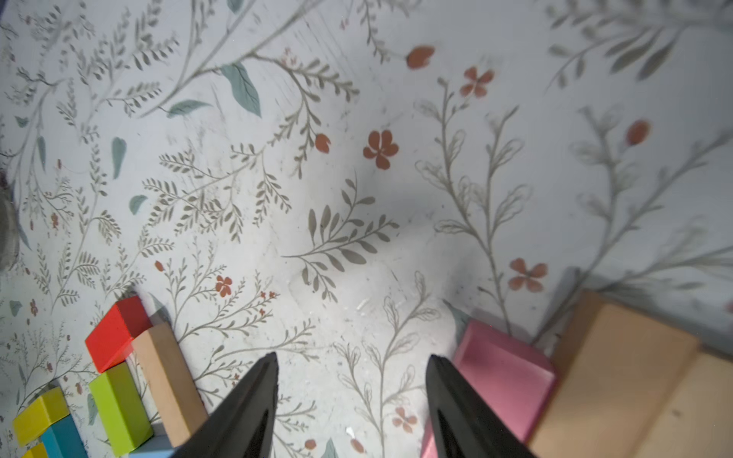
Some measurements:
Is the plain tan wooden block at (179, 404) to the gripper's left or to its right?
Left!

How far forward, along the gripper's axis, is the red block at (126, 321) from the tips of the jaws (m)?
I'd say 0.073m.

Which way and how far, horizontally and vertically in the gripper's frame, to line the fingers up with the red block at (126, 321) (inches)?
The sideways and vertical offset from the gripper's axis to the red block at (126, 321) is 6.6in to the left and 2.1in down.

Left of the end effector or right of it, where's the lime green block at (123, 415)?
Left, judging by the image.

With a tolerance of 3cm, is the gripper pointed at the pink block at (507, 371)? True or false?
false

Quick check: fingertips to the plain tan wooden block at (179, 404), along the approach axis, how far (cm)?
I'd say 3.9cm.

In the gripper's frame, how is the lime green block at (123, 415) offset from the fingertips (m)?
You'd move 0.180m to the left, 0.124m down and 0.051m forward.

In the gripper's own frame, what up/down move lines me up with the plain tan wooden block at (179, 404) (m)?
Shift 0.089m down.

